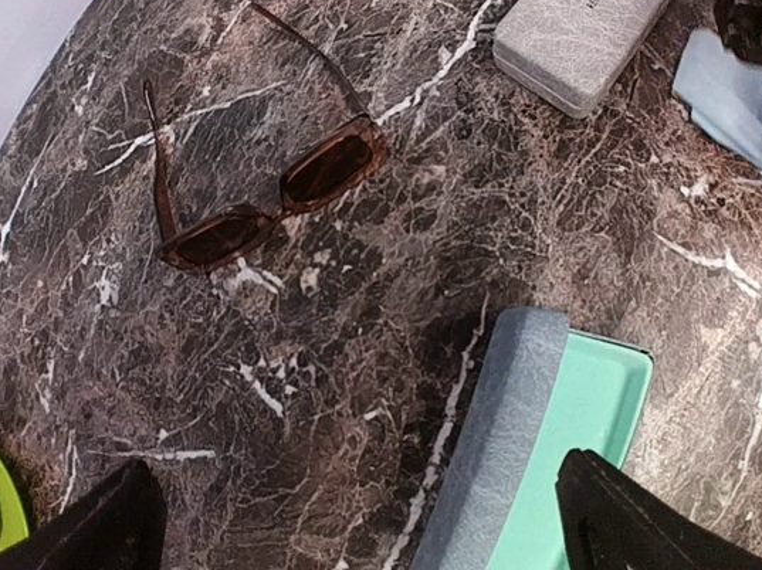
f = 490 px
State the lateral offset of the grey case at 576,27 with respect to the gripper tips.
Answer: Right 115 mm.
State the lateral offset of the light-blue cloth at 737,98 with respect to the gripper tips.
Answer: Right 219 mm.
The grey case at 576,27 - up or down from the tool axis in the wrist image?
Answer: Up.
How much more forward travel do the fingers need to be level with the grey case at 576,27?
Answer: 185 mm.
Along the approach direction, how far is the light-blue cloth past the fingertips?
Answer: 165 mm.
